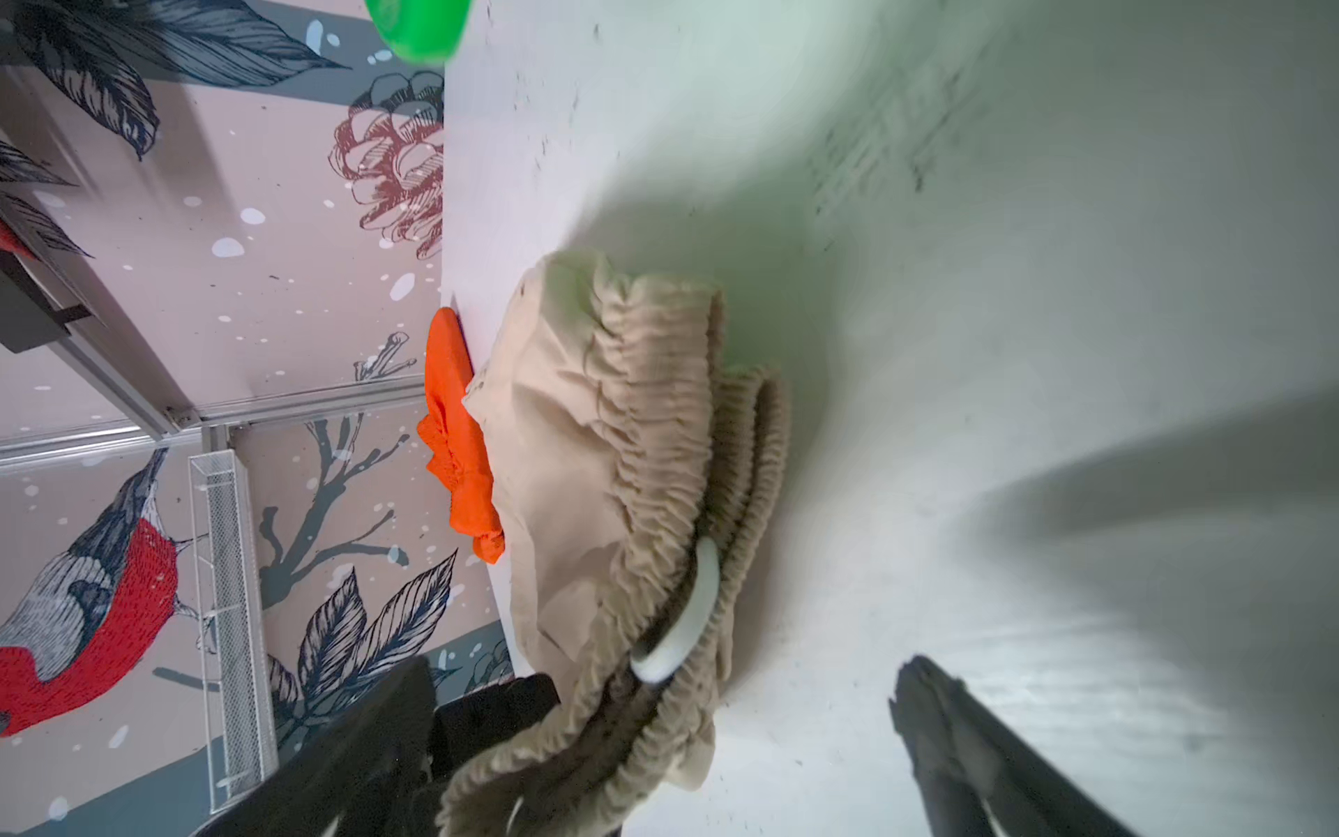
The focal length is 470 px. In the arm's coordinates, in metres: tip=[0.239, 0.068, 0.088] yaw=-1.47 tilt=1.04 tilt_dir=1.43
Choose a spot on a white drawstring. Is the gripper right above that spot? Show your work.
White drawstring: pixel (689, 616)
Spot straight below the gripper: (891, 562)
Offset right in the picture ≈ -0.020 m
Offset up in the picture ≈ -0.008 m
Picture right, in the arm's axes = (cos(yaw), sin(yaw)) = (cos(-1.47), sin(-1.47)) = (0.101, -0.995)
Picture up, in the arm's axes = (-sin(yaw), cos(yaw)) = (0.995, 0.101)
Move = offset right × picture right + offset up × picture up = -0.020 × (0.101, -0.995) + (-0.008) × (0.995, 0.101) = (-0.010, 0.019) m
Target = tip + move = (0.239, 0.068) + (-0.010, 0.019) = (0.229, 0.087) m
Length of the move = √((-0.010)² + 0.019²) = 0.021 m
Lined up (within 0.02 m)? 0.021 ≥ 0.02, so no
